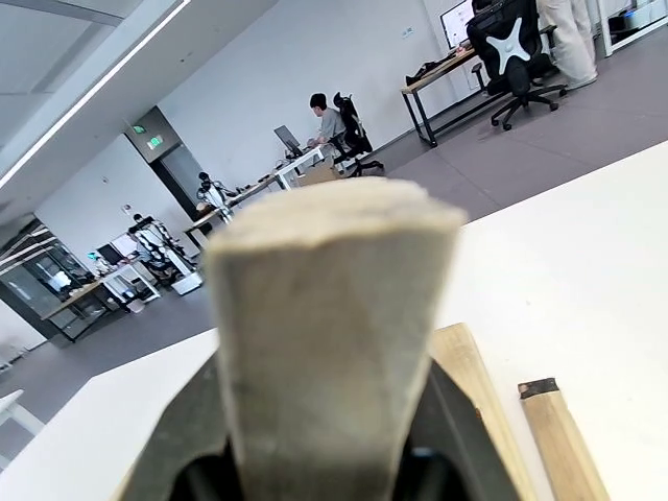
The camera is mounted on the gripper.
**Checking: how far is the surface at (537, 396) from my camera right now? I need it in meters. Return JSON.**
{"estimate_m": 0.219}

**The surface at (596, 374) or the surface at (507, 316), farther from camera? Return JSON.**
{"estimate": "surface at (507, 316)"}

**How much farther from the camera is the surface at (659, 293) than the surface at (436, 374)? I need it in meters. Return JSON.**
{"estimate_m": 0.170}

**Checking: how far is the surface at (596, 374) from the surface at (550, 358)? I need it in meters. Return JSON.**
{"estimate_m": 0.031}

